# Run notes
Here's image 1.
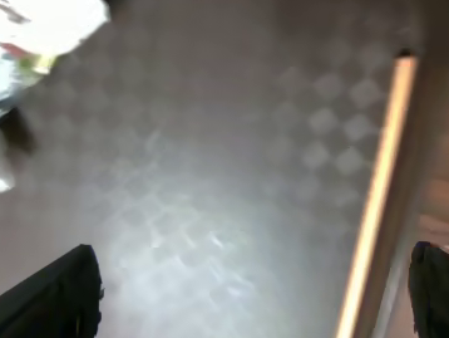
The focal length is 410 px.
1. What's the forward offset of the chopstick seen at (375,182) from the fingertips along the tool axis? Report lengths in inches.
4.2
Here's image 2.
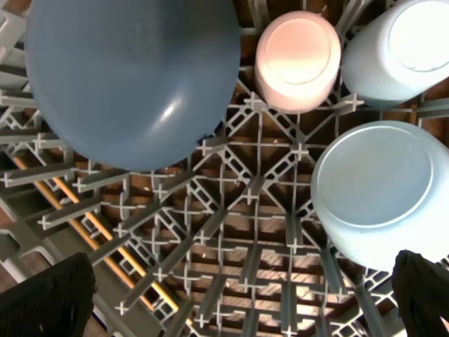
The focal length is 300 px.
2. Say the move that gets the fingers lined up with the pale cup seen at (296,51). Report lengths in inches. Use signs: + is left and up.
[-1.6, +2.3]
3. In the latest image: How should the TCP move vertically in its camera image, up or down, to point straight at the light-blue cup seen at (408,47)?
up
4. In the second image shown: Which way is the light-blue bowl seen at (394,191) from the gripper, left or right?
right
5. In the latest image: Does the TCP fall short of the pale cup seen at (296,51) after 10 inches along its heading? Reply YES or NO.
NO
